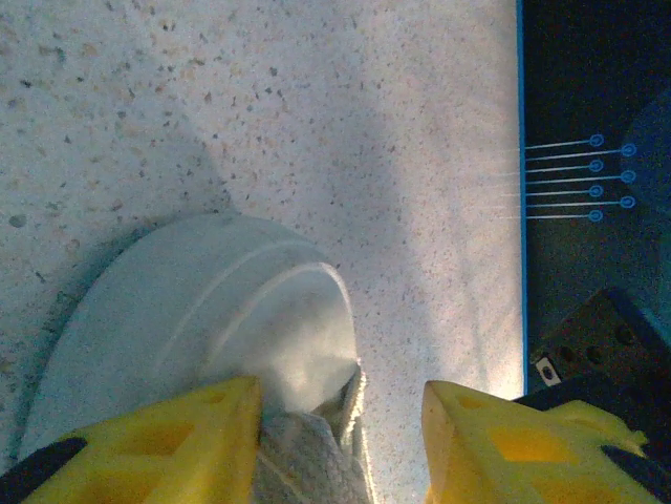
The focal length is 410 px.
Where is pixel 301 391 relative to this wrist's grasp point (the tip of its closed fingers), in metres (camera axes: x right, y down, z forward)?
(-0.010, 0.003, 0.015)

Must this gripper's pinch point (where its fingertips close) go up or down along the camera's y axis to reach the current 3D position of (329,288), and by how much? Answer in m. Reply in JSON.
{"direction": "up", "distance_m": 0.024}

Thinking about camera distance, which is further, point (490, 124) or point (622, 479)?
point (490, 124)

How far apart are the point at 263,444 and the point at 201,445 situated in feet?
0.12

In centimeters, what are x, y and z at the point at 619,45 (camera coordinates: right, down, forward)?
(39.4, -28.6, 56.2)

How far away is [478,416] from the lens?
7.1 centimetres

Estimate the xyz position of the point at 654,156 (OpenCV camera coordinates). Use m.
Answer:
(0.442, -0.131, 0.559)

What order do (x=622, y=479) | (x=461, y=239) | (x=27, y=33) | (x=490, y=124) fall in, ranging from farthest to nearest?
(x=490, y=124) > (x=461, y=239) > (x=27, y=33) > (x=622, y=479)

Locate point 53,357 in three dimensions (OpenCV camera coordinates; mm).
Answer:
(-69, 26, 99)

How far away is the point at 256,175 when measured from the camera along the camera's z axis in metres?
0.16

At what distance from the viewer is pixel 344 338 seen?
0.12m

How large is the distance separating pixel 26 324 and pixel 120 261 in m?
0.03

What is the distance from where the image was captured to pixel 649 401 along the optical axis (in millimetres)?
126

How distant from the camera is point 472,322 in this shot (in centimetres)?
40.6

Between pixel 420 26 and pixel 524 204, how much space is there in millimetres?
437

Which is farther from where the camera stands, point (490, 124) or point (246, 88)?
point (490, 124)

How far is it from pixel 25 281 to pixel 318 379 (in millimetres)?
78

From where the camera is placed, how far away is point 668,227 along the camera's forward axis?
0.56m

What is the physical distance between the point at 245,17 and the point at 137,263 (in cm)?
10.7

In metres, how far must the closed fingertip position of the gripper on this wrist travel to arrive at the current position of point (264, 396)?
0.02

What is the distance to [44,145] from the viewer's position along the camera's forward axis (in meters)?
0.10

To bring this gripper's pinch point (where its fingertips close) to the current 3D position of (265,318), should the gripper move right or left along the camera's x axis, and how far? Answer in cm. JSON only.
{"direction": "left", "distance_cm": 1.8}

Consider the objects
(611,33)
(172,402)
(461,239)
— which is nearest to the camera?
(172,402)

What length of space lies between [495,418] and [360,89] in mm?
195

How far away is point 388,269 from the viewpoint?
0.26 m

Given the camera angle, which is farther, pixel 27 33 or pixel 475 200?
pixel 475 200

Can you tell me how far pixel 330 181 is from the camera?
0.670 feet
